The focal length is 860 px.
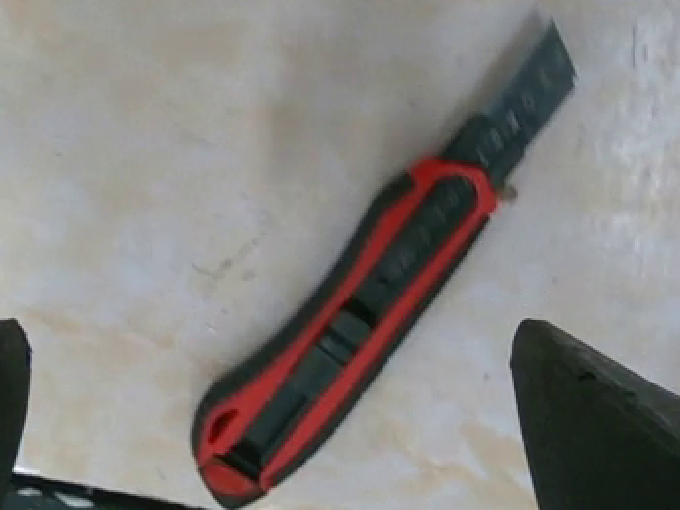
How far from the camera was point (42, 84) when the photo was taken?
0.274 m

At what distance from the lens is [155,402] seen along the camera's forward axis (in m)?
0.305

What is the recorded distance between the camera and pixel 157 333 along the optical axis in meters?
0.297

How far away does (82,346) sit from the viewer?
302mm

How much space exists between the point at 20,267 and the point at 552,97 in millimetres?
186

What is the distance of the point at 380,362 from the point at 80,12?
0.485 feet

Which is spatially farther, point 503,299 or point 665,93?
point 503,299

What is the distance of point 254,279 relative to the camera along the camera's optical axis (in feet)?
0.941

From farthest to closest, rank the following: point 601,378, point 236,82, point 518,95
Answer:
point 236,82 → point 518,95 → point 601,378

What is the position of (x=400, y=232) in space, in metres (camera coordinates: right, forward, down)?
(0.018, 0.261, -0.007)

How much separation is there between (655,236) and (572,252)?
2.5 centimetres

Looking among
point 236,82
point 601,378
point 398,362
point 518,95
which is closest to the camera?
point 601,378

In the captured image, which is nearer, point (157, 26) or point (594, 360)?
point (594, 360)

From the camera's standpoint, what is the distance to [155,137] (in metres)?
0.275

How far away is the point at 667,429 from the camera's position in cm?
9.6

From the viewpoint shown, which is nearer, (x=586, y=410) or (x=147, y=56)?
(x=586, y=410)

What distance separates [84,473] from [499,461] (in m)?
0.152

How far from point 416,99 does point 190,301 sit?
102 millimetres

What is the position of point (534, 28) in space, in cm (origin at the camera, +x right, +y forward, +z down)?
(5.7, 25.3, -6.7)

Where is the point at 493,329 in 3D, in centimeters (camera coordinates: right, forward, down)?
(4.9, 28.3, 2.4)

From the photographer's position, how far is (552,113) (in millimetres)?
250

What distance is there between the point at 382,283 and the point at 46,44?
0.133 meters

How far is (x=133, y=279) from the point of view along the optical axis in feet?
0.957
